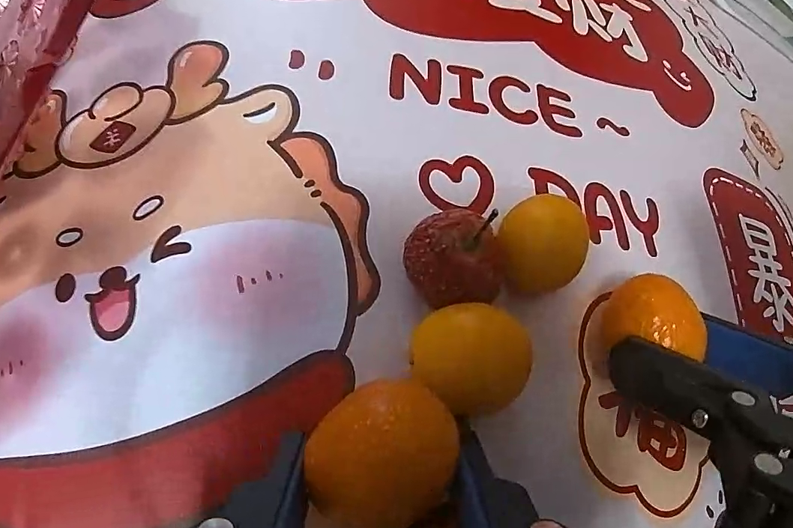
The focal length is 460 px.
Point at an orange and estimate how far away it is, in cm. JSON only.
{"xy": [381, 453], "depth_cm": 9.8}
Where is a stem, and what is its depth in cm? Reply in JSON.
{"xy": [484, 226], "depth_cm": 13.6}
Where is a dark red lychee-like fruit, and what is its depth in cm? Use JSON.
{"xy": [453, 258], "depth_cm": 13.1}
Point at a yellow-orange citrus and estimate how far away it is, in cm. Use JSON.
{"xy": [471, 357], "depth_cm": 11.9}
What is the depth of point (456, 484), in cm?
10.4
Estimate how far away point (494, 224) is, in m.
0.163
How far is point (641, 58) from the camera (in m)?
0.227
